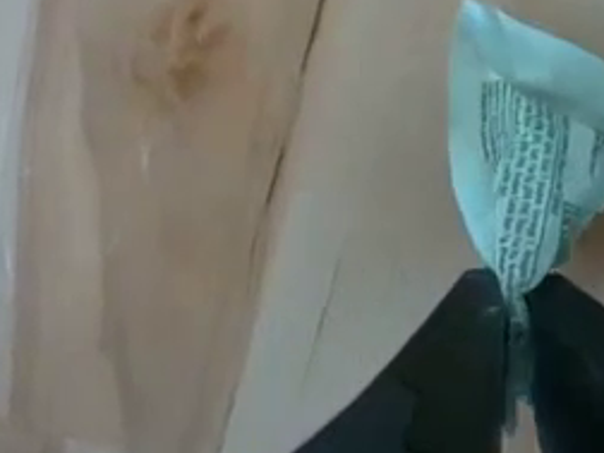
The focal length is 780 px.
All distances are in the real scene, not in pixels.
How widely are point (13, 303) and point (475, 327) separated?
0.080 metres

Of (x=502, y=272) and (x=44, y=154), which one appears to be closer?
(x=502, y=272)

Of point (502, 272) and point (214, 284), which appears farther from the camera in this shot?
point (214, 284)

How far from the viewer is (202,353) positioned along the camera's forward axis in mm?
131

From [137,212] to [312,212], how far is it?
0.027 meters

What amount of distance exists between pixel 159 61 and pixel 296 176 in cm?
2.6

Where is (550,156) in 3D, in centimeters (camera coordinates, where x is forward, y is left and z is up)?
(10.0, -3.3, 0.9)

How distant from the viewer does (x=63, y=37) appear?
117 mm

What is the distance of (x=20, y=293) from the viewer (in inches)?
5.20

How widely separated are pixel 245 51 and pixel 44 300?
52mm

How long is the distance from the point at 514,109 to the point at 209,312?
58 millimetres

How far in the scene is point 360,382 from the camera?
0.420 feet

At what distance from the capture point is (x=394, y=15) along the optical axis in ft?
0.353

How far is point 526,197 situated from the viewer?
0.100 metres

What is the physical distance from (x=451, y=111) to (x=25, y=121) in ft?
0.206

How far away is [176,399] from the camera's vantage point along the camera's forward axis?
0.134 m

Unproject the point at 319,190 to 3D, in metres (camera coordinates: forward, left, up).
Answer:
(0.118, -0.003, 0.006)

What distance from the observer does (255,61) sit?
113 millimetres

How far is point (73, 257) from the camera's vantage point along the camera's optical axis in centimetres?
12.9

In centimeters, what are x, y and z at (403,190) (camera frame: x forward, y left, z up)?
(11.6, -1.6, 0.5)

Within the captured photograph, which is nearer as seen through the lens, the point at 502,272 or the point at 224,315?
the point at 502,272
